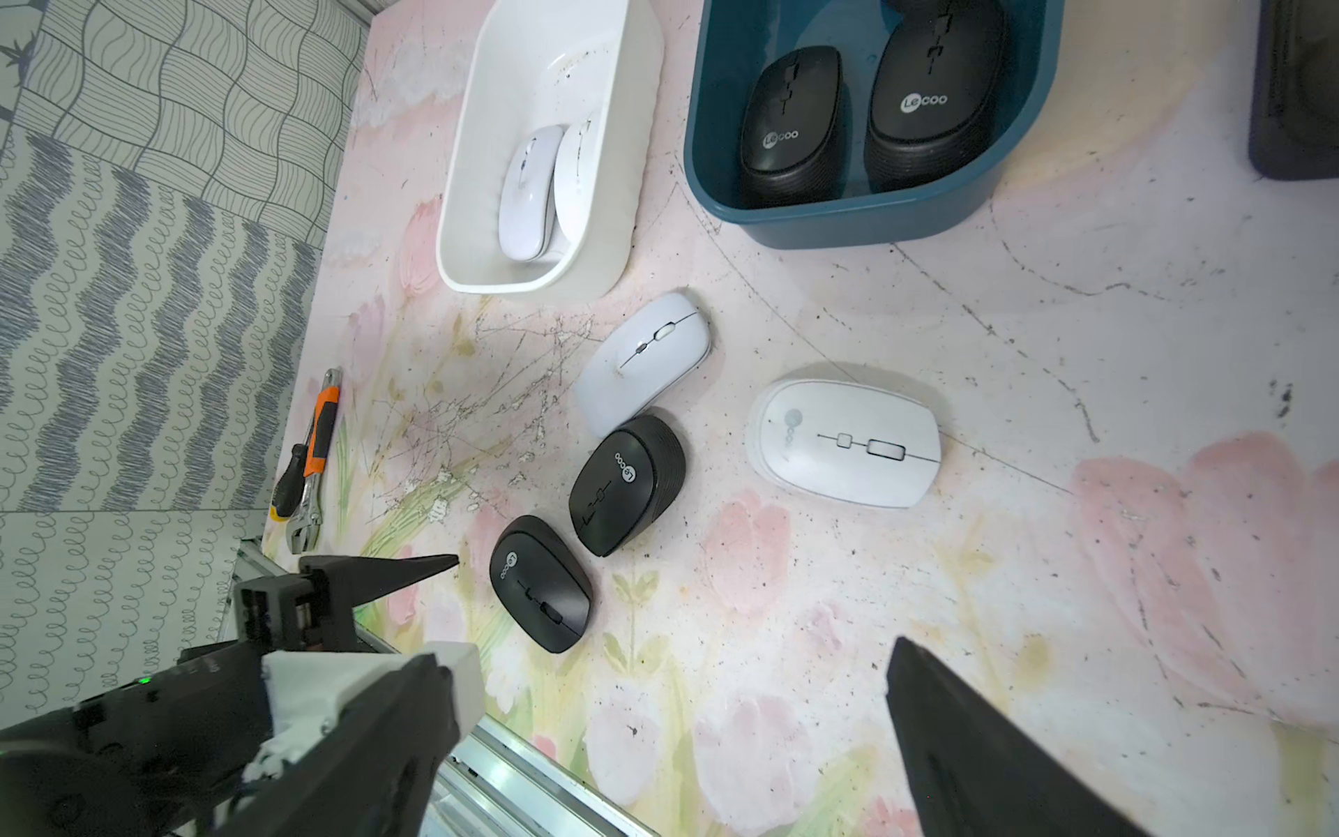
- Keeping the slim white mouse located at (839, 440) where it is, which way must the black mouse located at (541, 585) be moved to reach it, right or left?
= right
- If the gripper fingers can only open to 2 centimetres, is the black mouse located at (541, 585) narrow enough to fit between them?
= no
- To head to the black mouse located at (541, 585), should the slim white mouse located at (839, 440) move down or up in the image?
= down
- Is the slim white mouse located at (839, 440) too wide to fit between gripper fingers that open to 3.6 centimetres?
= yes
